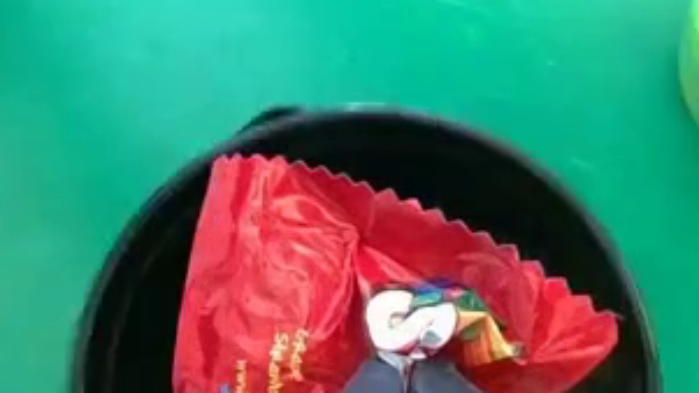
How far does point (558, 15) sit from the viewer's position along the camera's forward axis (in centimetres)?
34.1

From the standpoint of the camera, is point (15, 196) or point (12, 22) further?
point (12, 22)

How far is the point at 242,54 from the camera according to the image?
0.356 m

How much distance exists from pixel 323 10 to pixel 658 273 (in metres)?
0.188

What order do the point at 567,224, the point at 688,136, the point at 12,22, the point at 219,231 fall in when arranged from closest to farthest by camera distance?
1. the point at 219,231
2. the point at 567,224
3. the point at 688,136
4. the point at 12,22

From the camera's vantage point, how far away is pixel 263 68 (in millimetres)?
352

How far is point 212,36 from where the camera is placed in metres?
0.362

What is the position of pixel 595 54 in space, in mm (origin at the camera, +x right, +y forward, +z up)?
(106, 331, 60)

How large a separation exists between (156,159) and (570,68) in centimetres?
18.7

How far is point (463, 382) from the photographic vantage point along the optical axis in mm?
91

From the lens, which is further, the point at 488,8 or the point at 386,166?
the point at 488,8

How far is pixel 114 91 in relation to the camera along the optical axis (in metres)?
0.359

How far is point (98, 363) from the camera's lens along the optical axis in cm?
19.6

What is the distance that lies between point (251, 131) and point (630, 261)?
16.9cm

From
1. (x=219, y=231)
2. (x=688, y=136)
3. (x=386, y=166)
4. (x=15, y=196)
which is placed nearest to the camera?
(x=219, y=231)

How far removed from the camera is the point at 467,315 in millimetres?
104

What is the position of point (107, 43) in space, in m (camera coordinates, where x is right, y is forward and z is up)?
(-0.117, 0.370, 0.074)

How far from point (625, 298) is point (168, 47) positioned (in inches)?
10.15

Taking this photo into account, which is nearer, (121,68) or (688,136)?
(688,136)

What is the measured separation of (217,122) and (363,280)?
0.804 ft

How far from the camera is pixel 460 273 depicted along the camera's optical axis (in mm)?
114

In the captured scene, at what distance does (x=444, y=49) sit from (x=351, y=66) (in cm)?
4.2

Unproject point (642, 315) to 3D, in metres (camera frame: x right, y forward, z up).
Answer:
(0.069, 0.175, -0.028)
